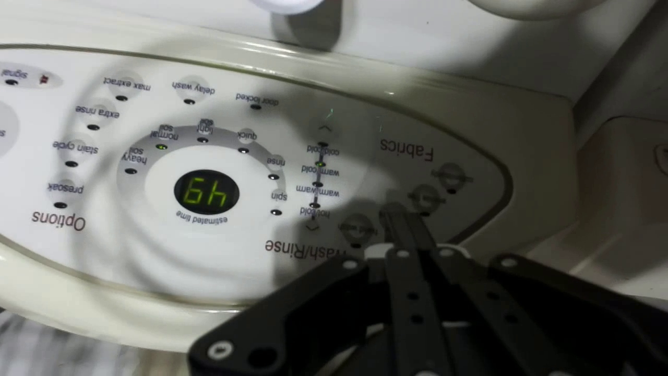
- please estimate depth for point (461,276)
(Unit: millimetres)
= 112
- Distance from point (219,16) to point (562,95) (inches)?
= 9.2
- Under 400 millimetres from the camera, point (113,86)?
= Yep
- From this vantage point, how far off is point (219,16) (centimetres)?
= 23.3
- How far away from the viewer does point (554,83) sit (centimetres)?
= 25.9
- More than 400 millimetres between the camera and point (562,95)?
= Nope
